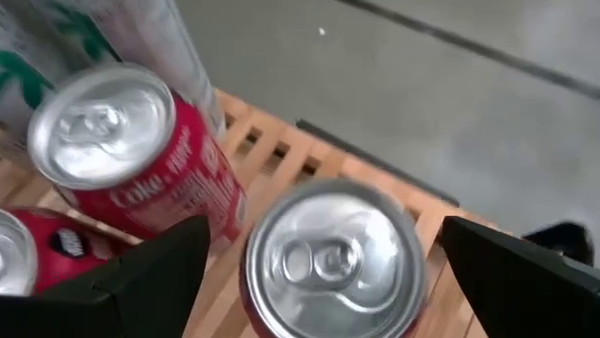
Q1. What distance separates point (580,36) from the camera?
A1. Roughly 1.568 m.

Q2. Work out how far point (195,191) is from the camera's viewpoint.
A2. Roughly 0.140 m.

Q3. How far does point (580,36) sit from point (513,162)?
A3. Roughly 0.863 m.

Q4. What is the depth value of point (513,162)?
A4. Roughly 1.300 m.

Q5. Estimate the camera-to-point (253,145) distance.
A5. Roughly 0.263 m.

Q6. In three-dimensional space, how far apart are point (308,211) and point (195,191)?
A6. Roughly 0.060 m.

